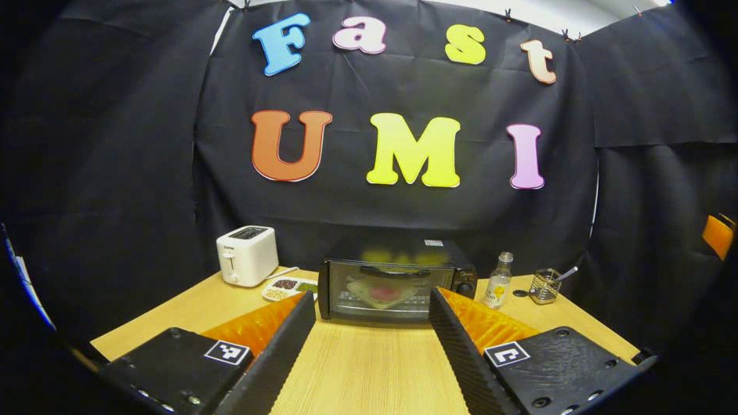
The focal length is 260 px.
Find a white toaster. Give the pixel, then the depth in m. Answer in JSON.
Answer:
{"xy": [246, 255], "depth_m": 0.597}

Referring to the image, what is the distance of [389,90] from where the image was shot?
0.826m

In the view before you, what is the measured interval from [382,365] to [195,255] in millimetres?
827

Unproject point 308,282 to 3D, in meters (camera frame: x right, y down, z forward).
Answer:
(-0.181, 0.256, 0.704)

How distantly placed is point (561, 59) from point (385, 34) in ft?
2.660

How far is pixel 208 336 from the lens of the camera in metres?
0.076

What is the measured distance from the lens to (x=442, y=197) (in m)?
0.863

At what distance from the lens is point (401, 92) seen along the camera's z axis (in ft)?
2.711

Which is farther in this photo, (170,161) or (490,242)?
(490,242)

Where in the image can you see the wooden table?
(365, 385)

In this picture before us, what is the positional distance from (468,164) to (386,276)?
0.584 m

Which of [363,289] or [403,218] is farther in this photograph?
[403,218]

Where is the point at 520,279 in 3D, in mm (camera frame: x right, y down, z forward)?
(522, 302, 728)

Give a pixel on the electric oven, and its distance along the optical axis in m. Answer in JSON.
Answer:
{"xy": [392, 285], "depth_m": 0.503}

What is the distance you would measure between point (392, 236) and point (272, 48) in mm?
980

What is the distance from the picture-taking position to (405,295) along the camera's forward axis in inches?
20.01

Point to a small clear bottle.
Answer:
[500, 280]

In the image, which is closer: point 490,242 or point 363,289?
point 363,289

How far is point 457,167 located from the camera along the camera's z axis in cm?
84.9

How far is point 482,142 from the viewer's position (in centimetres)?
82.2

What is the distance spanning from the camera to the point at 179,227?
732mm
